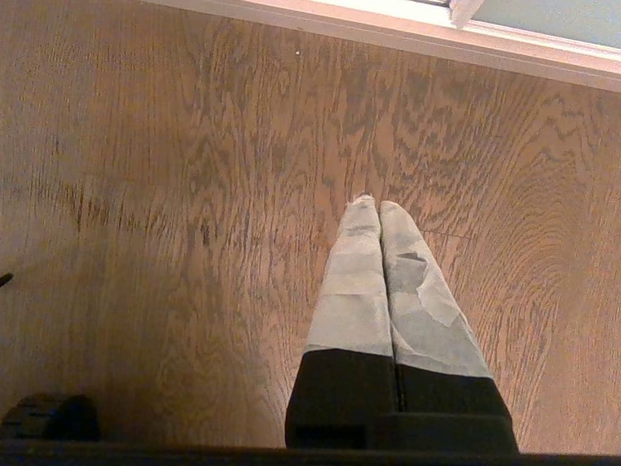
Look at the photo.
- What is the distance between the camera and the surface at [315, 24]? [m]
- 0.525 meters
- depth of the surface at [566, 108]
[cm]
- 54.0 centimeters
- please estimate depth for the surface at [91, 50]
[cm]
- 55.5 centimeters
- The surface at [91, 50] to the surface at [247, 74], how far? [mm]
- 203 millimeters
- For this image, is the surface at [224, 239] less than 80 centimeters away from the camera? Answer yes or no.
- yes
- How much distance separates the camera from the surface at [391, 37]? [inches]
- 20.4 inches
